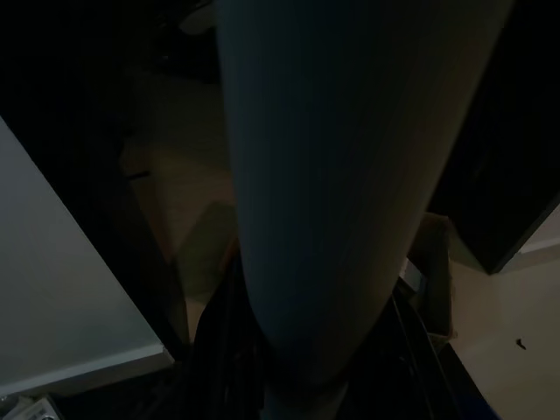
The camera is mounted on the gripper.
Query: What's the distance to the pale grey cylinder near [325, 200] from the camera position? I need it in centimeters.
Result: 5.2 centimeters.
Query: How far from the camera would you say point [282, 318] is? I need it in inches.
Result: 2.5 inches.
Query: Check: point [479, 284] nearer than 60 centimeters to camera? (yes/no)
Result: No.
